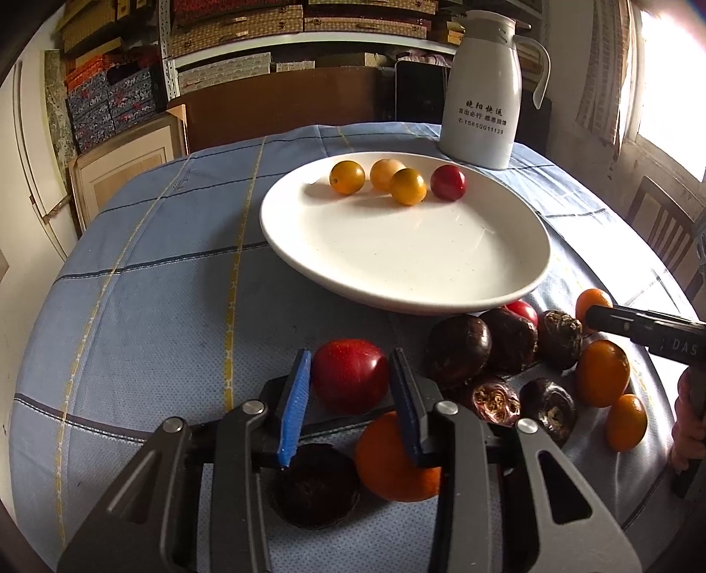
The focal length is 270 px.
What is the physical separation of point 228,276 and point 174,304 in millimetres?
51

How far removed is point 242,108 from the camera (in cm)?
84.0

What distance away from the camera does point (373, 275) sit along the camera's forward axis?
0.630 feet

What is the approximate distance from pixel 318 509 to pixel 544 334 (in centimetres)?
16.5

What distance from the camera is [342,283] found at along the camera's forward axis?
14.2cm

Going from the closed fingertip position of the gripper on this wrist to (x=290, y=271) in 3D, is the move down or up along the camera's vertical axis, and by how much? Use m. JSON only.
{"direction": "up", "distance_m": 0.049}

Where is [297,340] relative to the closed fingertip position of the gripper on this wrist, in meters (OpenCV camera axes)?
(-0.032, -0.004, 0.035)

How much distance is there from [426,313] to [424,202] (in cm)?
17.1

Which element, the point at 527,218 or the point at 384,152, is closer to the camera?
the point at 527,218

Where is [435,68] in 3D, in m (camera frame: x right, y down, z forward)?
(0.358, -0.920, 0.804)

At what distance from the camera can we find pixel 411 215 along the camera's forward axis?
253 millimetres

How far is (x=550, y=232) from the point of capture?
0.259 meters

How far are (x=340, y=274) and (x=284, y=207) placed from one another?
0.091 metres

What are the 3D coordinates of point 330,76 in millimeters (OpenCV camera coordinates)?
(-77, -863, 845)

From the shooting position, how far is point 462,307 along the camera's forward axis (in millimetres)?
133

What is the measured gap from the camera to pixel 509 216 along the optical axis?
0.778ft

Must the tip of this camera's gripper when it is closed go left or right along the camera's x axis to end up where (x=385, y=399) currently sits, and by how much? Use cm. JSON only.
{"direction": "right", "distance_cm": 2.0}

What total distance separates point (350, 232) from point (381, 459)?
184 millimetres

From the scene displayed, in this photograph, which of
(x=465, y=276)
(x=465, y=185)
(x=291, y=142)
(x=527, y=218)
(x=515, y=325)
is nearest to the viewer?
(x=515, y=325)

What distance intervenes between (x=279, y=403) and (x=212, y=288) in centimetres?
14.6

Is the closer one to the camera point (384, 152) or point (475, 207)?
point (475, 207)

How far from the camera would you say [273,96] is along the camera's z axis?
84.5 centimetres

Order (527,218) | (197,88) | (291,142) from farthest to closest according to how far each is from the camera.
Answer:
(197,88) > (291,142) > (527,218)

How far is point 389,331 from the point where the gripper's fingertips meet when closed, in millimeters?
48

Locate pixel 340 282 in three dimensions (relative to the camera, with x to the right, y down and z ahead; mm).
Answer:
(-4, -4, 142)

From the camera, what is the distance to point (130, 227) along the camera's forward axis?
267mm

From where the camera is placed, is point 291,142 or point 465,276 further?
point 291,142
